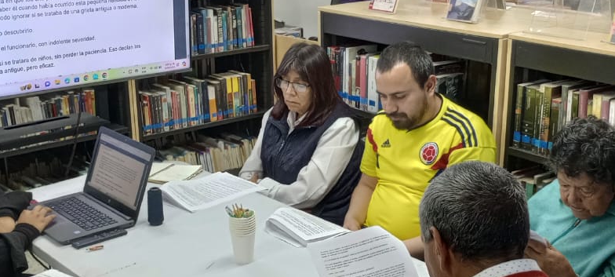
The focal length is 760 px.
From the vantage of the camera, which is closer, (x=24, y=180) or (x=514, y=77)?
(x=514, y=77)

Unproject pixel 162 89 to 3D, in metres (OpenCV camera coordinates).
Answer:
(-0.82, -0.28, 4.34)

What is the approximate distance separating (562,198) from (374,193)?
890 mm

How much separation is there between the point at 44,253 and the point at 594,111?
73.7 inches

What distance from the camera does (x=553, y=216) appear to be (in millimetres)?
2227

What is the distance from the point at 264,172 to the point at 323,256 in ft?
5.32

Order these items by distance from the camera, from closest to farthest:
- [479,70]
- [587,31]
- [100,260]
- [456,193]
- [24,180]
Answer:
[456,193] < [100,260] < [587,31] < [479,70] < [24,180]

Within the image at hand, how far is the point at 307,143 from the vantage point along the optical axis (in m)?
3.02

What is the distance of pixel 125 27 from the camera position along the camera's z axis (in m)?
3.32

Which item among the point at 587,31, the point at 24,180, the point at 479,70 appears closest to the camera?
the point at 587,31

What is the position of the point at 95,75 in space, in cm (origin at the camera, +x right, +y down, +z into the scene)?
(-91, -27, 328)

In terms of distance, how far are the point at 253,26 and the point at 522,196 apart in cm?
347

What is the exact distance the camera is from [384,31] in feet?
10.6

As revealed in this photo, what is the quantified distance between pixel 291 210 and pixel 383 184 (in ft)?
1.76

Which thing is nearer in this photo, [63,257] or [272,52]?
[63,257]

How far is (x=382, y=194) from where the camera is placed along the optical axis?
2.85m

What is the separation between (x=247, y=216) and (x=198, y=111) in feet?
8.08

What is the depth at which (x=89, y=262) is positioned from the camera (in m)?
2.17

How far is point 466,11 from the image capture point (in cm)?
300

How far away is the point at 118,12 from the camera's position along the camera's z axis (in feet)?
10.8

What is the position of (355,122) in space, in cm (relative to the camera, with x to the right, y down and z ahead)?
(19, -6, 305)

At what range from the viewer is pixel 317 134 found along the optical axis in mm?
3012

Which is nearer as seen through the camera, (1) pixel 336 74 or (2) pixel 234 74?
(1) pixel 336 74
